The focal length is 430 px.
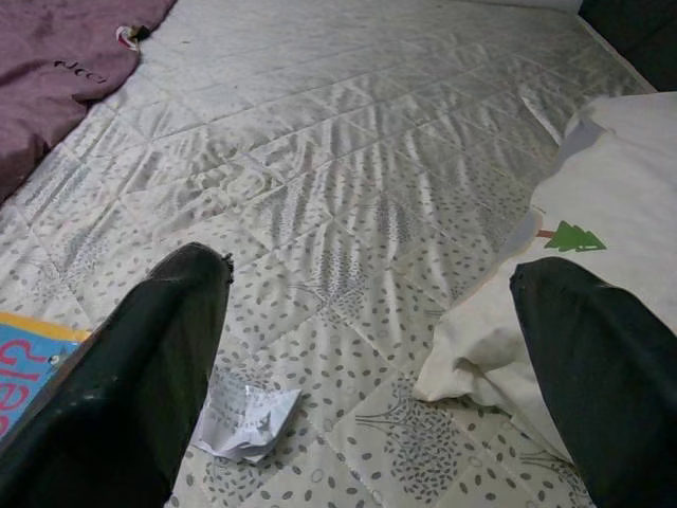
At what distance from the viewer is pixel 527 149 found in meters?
0.733

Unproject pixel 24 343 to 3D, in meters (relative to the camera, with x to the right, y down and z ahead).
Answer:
(-0.286, 0.082, 0.393)

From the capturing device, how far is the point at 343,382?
40.9 cm

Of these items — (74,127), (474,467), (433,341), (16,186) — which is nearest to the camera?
(474,467)

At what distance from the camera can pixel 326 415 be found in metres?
0.387

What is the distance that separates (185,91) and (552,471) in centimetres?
74.7

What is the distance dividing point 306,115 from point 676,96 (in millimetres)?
542

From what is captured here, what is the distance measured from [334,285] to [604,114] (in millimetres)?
434

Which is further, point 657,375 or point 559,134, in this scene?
point 559,134

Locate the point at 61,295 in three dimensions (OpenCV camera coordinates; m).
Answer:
(-0.286, 0.044, 0.445)

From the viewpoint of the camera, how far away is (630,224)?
0.377 meters

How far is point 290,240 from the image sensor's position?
0.526 m

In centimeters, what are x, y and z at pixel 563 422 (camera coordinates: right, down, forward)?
(4.4, 3.3, 8.4)

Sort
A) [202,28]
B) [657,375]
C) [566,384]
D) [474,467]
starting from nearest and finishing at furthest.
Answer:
[657,375] → [566,384] → [474,467] → [202,28]

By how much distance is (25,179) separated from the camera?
0.554 m

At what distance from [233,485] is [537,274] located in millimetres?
334

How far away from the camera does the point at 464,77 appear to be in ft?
2.922

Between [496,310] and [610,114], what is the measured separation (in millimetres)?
382

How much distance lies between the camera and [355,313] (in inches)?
18.23

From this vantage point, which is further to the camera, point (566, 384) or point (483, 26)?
point (483, 26)

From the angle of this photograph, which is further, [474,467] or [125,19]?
[125,19]

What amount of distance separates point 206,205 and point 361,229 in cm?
20.2

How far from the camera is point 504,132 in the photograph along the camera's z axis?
0.762 m
